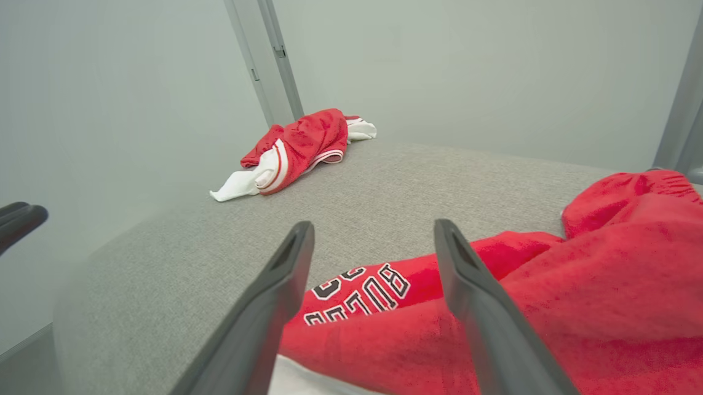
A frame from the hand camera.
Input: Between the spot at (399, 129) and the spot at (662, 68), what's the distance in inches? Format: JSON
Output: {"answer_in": 20.9}
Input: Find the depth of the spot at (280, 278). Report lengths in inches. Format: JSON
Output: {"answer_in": 3.2}
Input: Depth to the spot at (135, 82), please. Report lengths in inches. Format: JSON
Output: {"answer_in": 28.9}
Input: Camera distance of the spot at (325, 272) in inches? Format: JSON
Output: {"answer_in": 10.2}
